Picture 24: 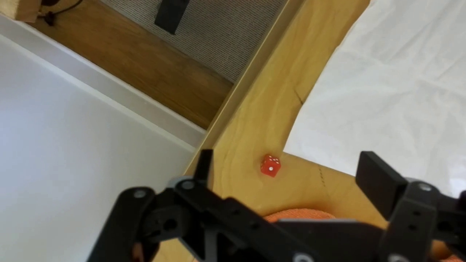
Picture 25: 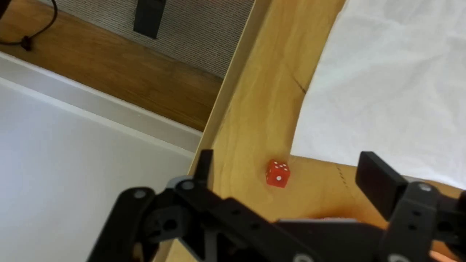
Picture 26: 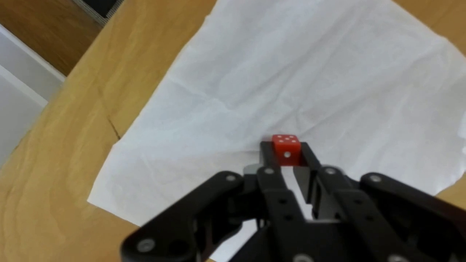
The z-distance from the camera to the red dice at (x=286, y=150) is 156 millimetres.
